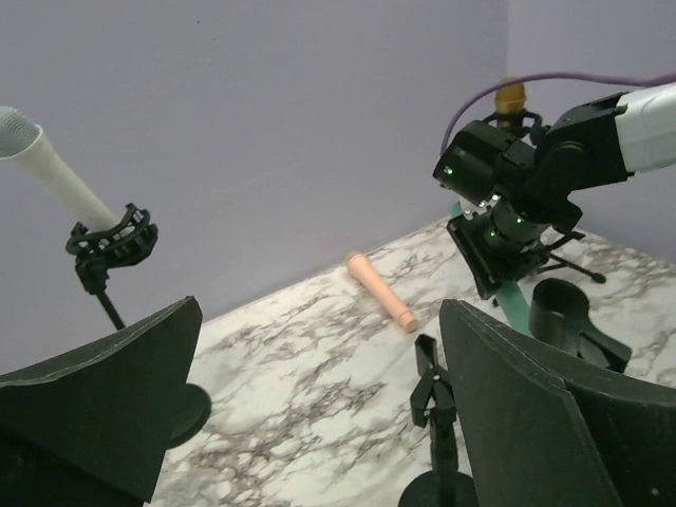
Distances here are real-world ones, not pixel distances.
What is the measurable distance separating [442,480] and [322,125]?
60.8 cm

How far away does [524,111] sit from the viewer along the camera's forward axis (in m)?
0.665

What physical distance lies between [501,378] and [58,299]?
30.00 inches

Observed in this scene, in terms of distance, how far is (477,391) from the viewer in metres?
0.110

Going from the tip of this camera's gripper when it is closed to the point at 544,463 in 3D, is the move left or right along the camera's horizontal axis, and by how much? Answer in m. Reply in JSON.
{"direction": "right", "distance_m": 0.044}

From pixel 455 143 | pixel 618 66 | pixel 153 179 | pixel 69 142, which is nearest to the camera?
pixel 455 143

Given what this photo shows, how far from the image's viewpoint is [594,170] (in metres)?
0.339

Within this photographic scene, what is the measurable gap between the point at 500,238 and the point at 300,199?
0.447 meters

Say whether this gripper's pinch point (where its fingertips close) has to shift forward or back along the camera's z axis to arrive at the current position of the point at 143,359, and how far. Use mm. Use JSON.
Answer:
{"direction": "back", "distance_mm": 44}

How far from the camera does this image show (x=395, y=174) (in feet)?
2.916

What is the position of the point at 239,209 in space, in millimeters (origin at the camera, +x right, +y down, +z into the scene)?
(-186, -89, 756)

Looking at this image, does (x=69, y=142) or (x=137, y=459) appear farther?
(x=69, y=142)

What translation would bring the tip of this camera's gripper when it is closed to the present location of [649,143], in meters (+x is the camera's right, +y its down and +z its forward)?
(0.239, -0.106, 0.160)

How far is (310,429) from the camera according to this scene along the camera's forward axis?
0.563m

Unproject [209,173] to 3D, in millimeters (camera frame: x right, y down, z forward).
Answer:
(-224, -145, 705)

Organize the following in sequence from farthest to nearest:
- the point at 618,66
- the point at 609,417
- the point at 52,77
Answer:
1. the point at 618,66
2. the point at 52,77
3. the point at 609,417

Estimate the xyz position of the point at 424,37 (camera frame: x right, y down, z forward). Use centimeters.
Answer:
(16.0, -42.5, 78.9)

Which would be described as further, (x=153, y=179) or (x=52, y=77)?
(x=153, y=179)

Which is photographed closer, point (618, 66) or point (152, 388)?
point (152, 388)

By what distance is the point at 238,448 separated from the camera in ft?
1.823

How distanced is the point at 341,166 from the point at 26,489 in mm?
785

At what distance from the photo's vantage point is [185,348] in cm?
13.4

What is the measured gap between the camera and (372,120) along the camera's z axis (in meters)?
0.810

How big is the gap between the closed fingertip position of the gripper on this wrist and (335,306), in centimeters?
63.4

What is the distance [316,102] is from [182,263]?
37.7 cm

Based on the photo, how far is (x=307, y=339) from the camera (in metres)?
0.717

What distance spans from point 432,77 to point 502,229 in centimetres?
52.6
